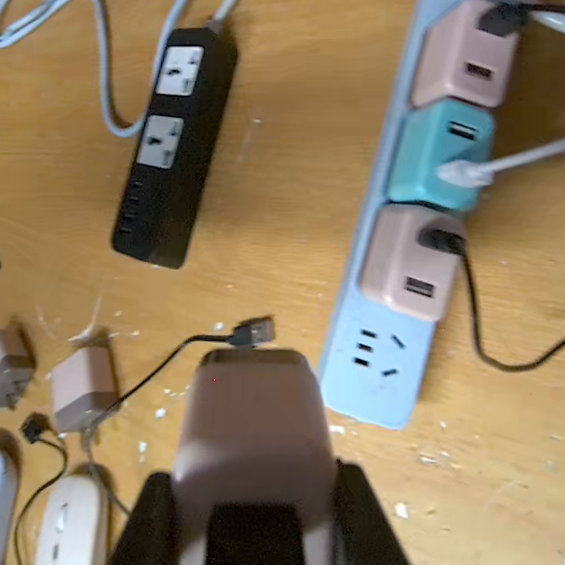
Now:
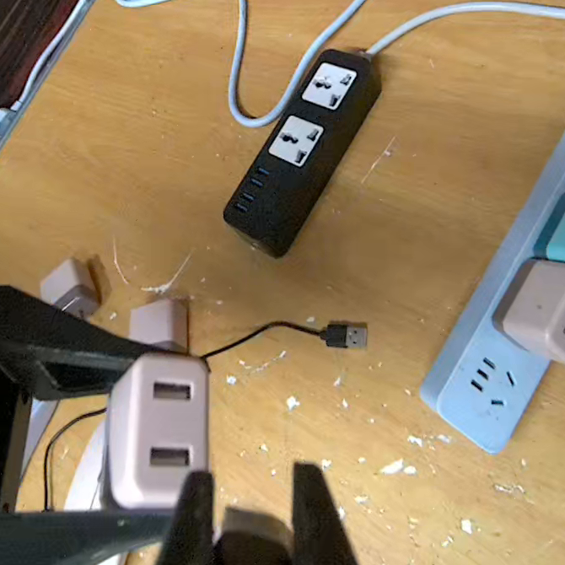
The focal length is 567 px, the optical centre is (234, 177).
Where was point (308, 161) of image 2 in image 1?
[176, 159]
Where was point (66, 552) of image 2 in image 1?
moved
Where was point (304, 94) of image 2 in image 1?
[159, 88]
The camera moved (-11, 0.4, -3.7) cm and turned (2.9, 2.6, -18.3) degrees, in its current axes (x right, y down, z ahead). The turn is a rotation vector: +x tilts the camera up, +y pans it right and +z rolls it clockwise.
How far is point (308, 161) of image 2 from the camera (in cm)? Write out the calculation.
Match in image 1: (176, 159)
Lens distortion: small
With the camera's turn undone = (176, 159) rotated by (-2.9, -2.6, 18.3) degrees = (154, 166)
Shift in x = 154 - 308 = -154 px
Pixels from centre = 154 - 234 = -80 px
Depth = (focal length * move right - pixels from centre * move ahead) / shift = (567 * (-11) - (-80) * (-3.7)) / (-154) = (-6237 - 296) / (-154) = -6533 / (-154) = 42.4 cm
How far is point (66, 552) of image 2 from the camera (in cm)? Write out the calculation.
Match in image 1: it moved, so can't triangulate
Depth by eye ~ 15.8 cm
